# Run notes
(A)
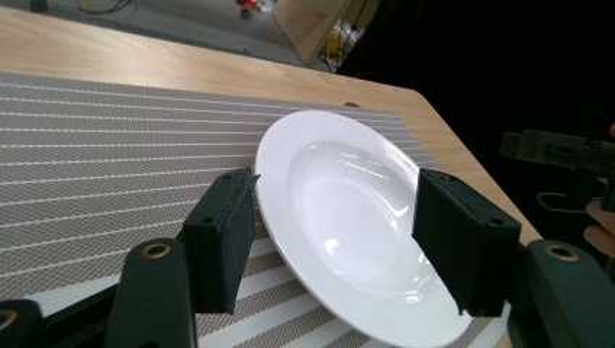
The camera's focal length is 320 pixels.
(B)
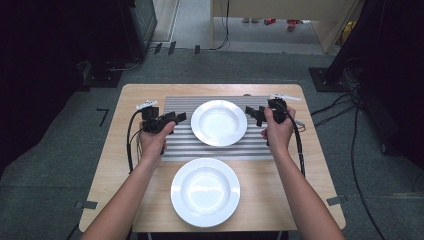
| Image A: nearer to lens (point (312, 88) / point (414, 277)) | point (414, 277) |
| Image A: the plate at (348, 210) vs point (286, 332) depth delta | 9 cm |
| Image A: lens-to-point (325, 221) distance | 26 cm |
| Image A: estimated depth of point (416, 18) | 119 cm |
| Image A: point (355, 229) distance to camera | 27 cm |
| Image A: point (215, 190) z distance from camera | 8 cm |
